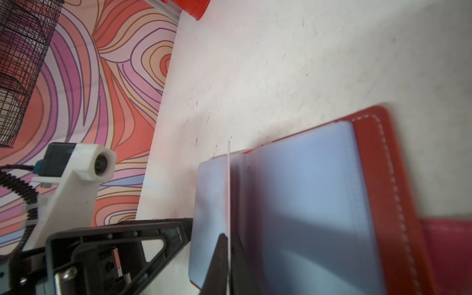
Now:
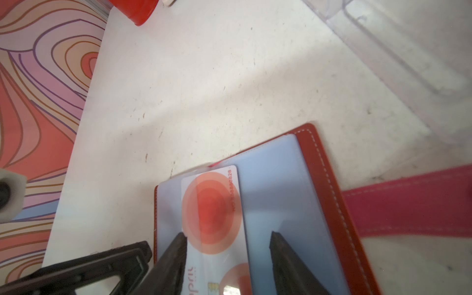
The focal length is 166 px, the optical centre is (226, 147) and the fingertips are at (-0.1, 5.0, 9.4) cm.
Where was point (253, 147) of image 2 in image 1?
[291, 136]
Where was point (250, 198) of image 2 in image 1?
[283, 190]
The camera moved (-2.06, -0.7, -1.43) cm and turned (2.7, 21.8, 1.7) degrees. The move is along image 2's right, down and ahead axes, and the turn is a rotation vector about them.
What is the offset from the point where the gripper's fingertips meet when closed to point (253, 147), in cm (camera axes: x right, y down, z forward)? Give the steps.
Same point in image 1: (291, 136)
Lens distortion: small
Without the rotation = (291, 136) rotated by (-2.7, -21.8, -1.7) degrees = (225, 144)
Shift in x = 225 − 253 = -28 px
Pixels from centre = 225 − 226 = -1 px
Depth = (focal length × move right − pixels from centre × move ahead) ÷ shift = (166 × (-2.06) − (-1) × (-1.43)) ÷ (-28) = (-341.96 − 1.43) ÷ (-28) = -343.39 ÷ (-28) = 12.3 cm
Right of the camera = (x − centre x) × depth ÷ focal length = (253 − 226) × 12.3 ÷ 166 = 2.0 cm
Down from the camera = (y − centre y) × depth ÷ focal length = (147 − 147) × 12.3 ÷ 166 = 0.0 cm
Offset = (right, down, depth) − fingertips = (2.0, 0.0, 12.3) − (-0.1, 5.0, 9.4) = (2.1, -5.0, 2.9) cm
Would closing now pinch that exact spot? no
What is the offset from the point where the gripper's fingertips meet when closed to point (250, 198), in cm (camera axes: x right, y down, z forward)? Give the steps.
Same point in image 1: (283, 190)
Lens distortion: small
Without the rotation = (283, 190) rotated by (-2.7, -21.8, -1.7) degrees = (219, 195)
Shift in x = 219 − 250 = -31 px
Pixels from centre = 219 − 226 = -7 px
Depth = (focal length × move right − pixels from centre × move ahead) ÷ shift = (166 × (-2.06) − (-7) × (-1.43)) ÷ (-31) = (-341.96 − 10.01) ÷ (-31) = -351.97 ÷ (-31) = 11.4 cm
Right of the camera ≈ 1.7 cm
Down from the camera ≈ 3.3 cm
Offset = (right, down, depth) − fingertips = (1.7, 3.3, 11.4) − (-0.1, 5.0, 9.4) = (1.8, -1.7, 2.0) cm
Would closing now pinch that exact spot? no
